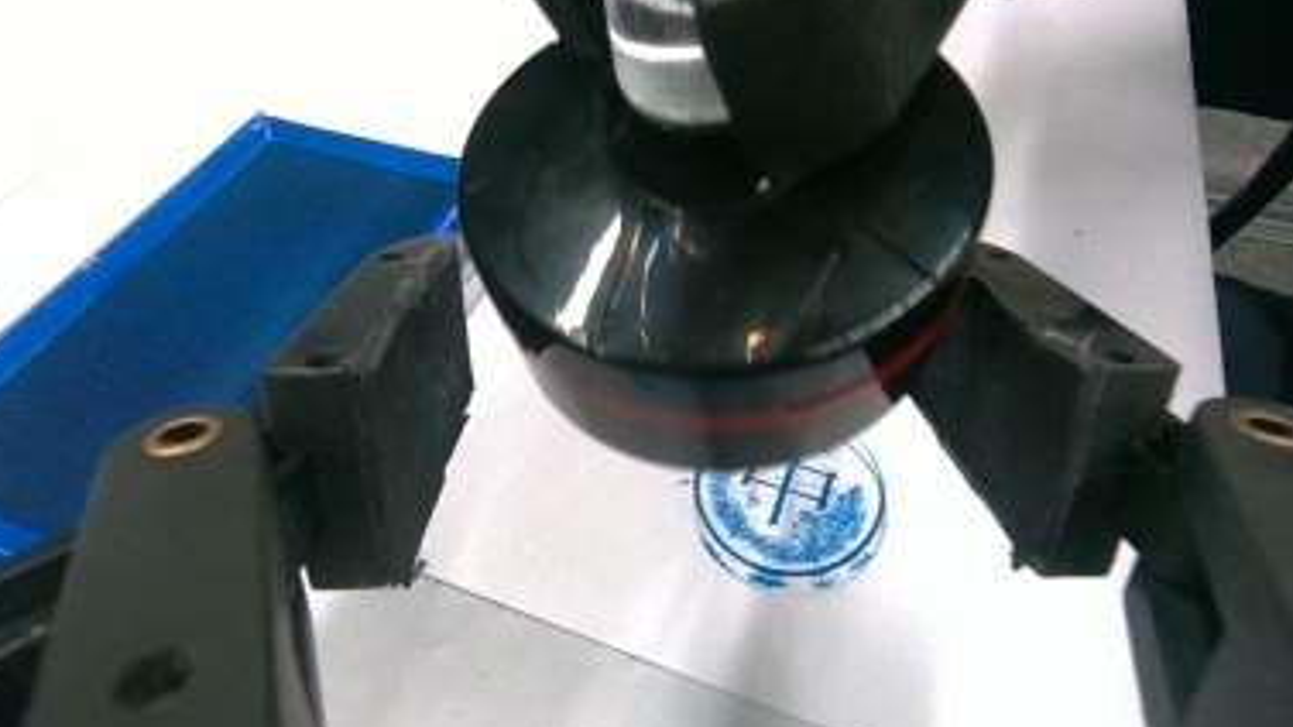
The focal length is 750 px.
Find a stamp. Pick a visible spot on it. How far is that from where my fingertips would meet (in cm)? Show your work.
Where the fingertips would meet: pixel (681, 304), depth ≈ 10.8 cm
Stamp: pixel (790, 516), depth ≈ 15.3 cm
Forward = object depth − fingertip depth = 15.3 − 10.8 = 4.5 cm
Right of the fingertips ≈ 2.4 cm
Down from the fingertips ≈ 4.1 cm
Distance = √(forward² + right² + down²) = √(4.5² + 2.4² + 4.1²) = 6.5 cm
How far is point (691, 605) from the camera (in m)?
0.143
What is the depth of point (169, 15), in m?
0.303
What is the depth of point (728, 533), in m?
0.151
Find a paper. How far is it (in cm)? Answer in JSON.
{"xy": [955, 653], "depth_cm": 13.5}
